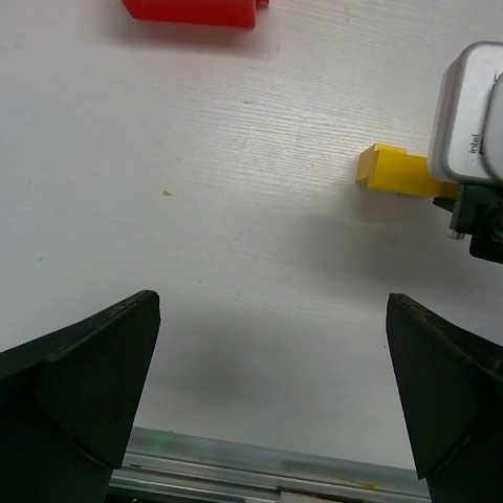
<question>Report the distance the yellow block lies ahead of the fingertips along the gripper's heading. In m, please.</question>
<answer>0.151m</answer>
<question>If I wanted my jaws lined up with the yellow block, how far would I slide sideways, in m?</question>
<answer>right: 0.077m</answer>
